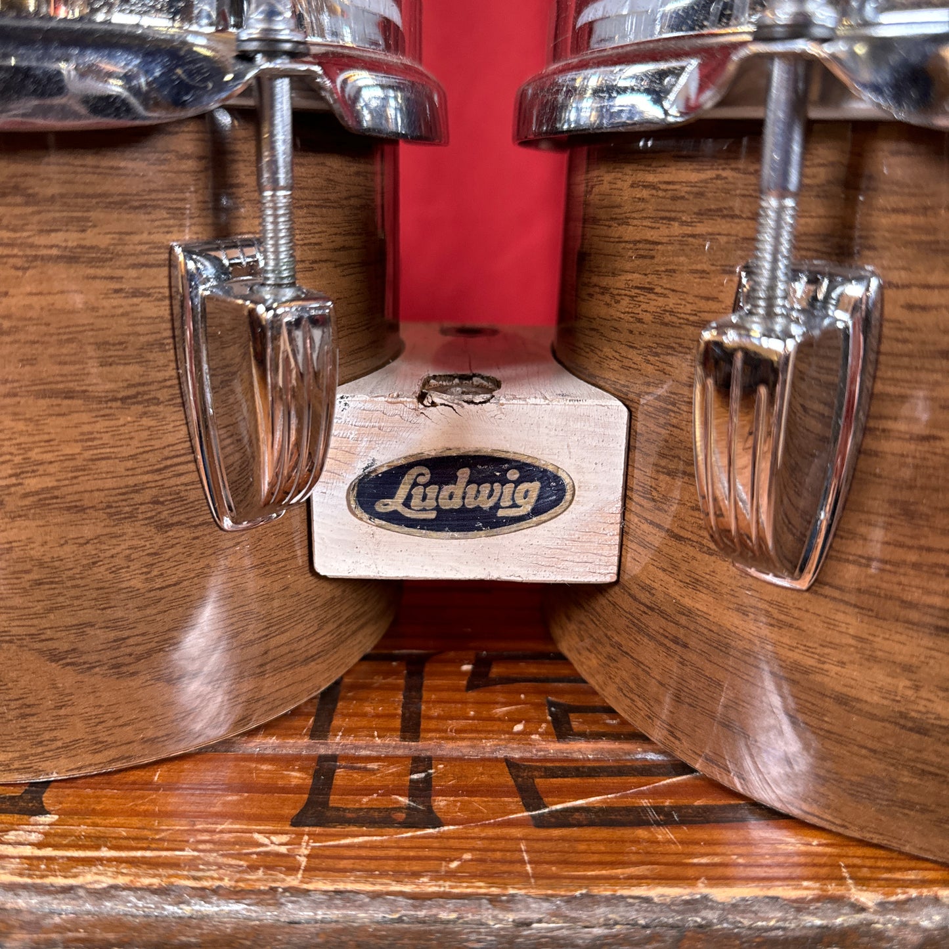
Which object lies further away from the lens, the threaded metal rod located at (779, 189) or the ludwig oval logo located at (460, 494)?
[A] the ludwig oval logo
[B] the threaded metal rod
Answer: A
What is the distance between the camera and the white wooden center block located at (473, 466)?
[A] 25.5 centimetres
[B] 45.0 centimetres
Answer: A
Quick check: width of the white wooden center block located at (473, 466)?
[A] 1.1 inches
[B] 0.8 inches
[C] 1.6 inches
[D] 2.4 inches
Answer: D
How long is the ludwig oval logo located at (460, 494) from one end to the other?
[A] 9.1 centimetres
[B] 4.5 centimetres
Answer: B
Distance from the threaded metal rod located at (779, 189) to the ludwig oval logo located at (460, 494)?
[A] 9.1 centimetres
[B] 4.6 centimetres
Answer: A
